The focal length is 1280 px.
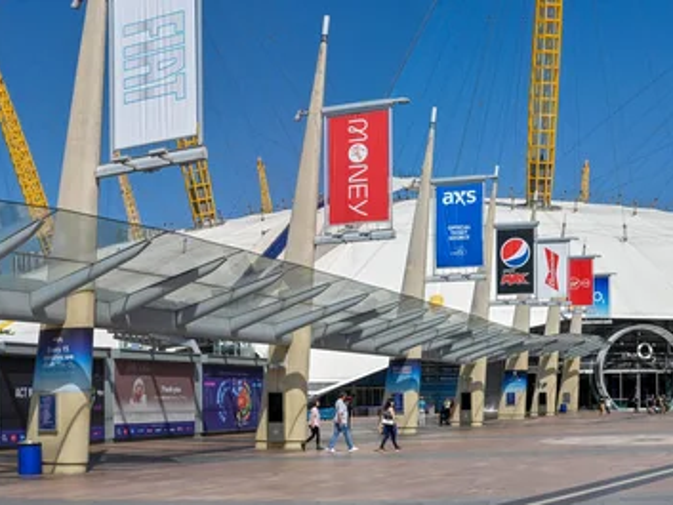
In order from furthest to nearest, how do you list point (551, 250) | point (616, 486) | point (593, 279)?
point (593, 279), point (551, 250), point (616, 486)

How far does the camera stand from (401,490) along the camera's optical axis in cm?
2085

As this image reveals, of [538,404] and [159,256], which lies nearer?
[159,256]

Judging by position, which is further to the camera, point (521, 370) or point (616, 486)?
point (521, 370)

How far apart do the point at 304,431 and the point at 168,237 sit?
11473mm

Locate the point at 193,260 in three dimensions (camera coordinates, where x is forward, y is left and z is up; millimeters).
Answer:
(25867, 2880, -154)

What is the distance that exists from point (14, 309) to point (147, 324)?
4676 mm

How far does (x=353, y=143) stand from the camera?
34716mm

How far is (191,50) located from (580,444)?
1797 centimetres

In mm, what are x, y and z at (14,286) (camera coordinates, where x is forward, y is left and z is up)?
(23436, 5869, -625)

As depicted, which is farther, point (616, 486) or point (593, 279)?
point (593, 279)

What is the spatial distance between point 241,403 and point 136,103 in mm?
22725

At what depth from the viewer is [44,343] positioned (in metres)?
25.6

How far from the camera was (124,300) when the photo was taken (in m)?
26.7

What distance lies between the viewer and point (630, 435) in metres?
43.1

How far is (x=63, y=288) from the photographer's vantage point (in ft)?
77.6

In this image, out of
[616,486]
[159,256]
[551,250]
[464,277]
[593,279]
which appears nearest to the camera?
[616,486]

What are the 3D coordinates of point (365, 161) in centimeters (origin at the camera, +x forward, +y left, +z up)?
(3465, -77, 247)

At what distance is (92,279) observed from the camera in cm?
2362

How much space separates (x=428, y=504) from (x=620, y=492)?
11.6ft

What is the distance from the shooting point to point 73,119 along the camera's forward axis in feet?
85.3

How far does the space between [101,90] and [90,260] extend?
4.12m

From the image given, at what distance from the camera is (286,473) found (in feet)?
82.5
